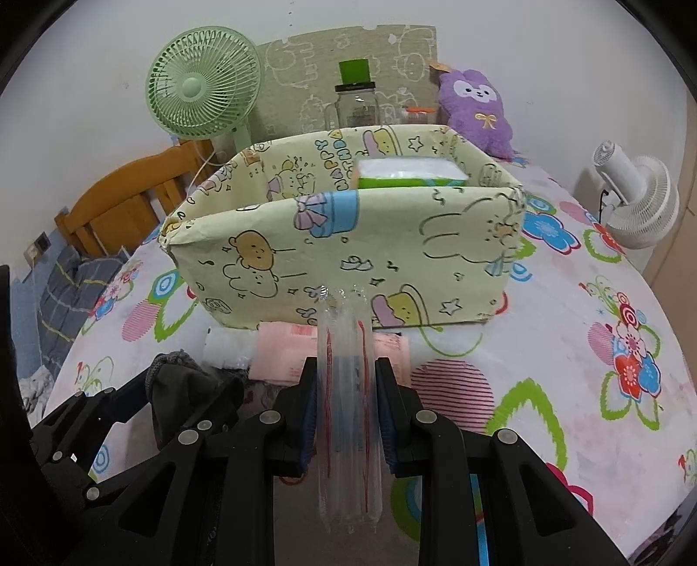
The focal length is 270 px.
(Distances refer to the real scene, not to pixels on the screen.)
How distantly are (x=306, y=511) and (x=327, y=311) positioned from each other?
0.104 m

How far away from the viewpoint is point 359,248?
123 mm

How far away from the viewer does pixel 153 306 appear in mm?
233

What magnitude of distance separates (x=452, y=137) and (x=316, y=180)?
0.431 ft

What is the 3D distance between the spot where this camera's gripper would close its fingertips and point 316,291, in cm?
4.6

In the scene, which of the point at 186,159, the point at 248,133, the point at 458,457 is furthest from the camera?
the point at 186,159

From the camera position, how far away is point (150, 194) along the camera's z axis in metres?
0.619

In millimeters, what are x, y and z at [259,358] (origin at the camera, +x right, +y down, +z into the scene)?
(-50, 35, 147)

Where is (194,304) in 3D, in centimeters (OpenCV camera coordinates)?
(-14.2, 0.6, 22.2)

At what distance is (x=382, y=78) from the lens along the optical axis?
427 mm

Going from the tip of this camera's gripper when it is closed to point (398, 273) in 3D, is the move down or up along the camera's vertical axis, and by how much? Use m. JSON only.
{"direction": "up", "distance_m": 0.049}

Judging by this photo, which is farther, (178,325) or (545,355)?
(178,325)

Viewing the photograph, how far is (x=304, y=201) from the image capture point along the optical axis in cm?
10.6

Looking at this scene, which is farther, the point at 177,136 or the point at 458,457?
the point at 177,136

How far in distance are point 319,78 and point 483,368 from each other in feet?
2.001

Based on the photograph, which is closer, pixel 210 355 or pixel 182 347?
pixel 210 355

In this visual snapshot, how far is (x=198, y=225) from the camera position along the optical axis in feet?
0.372

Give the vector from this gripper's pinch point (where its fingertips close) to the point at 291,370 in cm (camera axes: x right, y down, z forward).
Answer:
(-3.1, 0.3, 1.2)

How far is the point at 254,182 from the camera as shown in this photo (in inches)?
8.90

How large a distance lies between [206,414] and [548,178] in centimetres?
53.4

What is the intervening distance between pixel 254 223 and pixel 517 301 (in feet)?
0.606

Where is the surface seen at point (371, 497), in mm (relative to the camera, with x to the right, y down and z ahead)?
(10, 76, 81)

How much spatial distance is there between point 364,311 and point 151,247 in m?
0.387

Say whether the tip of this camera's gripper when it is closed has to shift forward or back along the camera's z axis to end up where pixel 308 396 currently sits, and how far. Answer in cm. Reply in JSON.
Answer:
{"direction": "back", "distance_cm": 4.0}

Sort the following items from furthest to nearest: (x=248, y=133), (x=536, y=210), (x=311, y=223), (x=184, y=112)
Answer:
(x=248, y=133), (x=184, y=112), (x=536, y=210), (x=311, y=223)

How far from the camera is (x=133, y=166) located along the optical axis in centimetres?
52.8

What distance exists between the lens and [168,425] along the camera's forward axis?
0.102 meters
